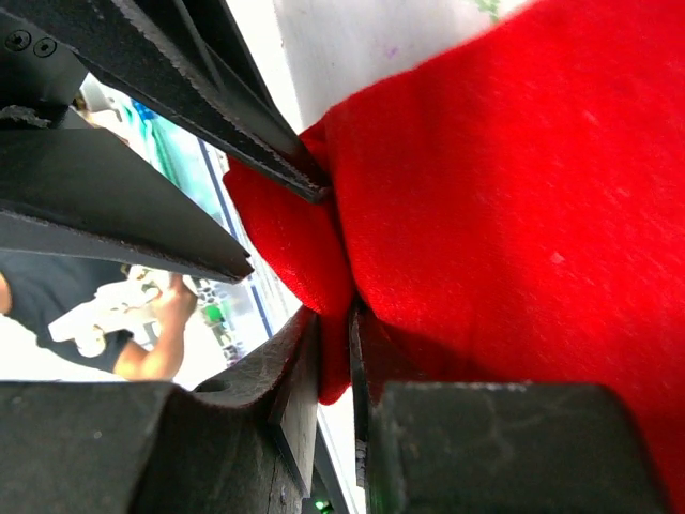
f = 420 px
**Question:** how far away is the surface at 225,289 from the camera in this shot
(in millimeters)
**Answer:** 605 millimeters

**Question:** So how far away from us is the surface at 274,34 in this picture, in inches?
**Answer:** 5.9 inches

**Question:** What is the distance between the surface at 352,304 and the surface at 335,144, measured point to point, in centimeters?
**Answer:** 5.0 centimeters

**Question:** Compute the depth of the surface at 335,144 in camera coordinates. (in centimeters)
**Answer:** 11.1 centimeters

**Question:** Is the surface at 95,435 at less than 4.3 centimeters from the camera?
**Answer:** Yes

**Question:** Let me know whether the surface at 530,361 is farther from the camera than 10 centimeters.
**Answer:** No

